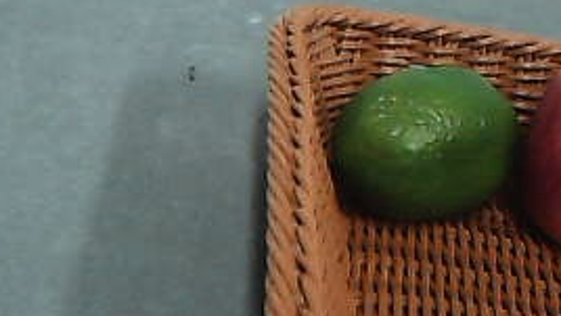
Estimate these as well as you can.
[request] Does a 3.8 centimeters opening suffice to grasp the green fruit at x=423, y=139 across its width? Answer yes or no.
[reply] no
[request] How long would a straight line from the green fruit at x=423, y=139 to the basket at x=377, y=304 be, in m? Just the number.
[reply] 0.06
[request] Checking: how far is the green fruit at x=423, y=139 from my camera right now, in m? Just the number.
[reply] 0.34
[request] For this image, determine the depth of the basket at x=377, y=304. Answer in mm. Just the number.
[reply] 324
